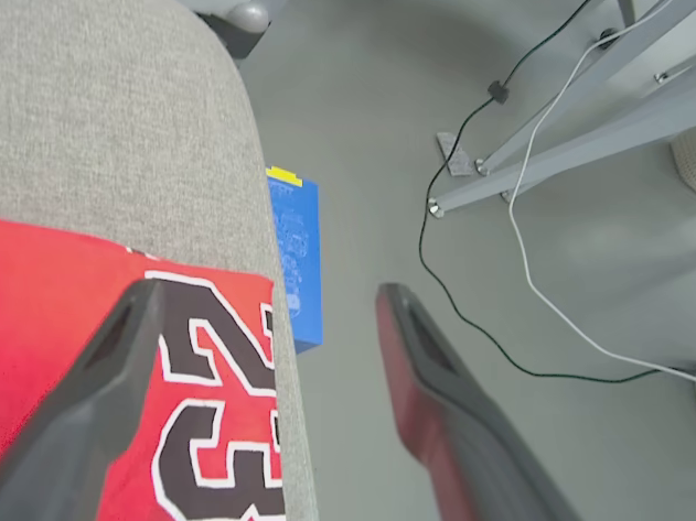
Query: How far away from the viewer does the spot at (228, 514) sit? Round it.
Result: 0.23 meters
Query: the camera and the spot at (248, 250) more than 0.18 meters apart? True or false?
Result: true
Query: Less than 0.4 meters between the lens and the spot at (129, 104)? True or false?
Result: true
Query: Find out if the spot at (40, 501) is farther than 0.09 meters from the camera
True or false?
Result: false
Query: What's the extra depth of the spot at (241, 279) beyond the spot at (477, 421)? Round it.
Result: 0.19 meters
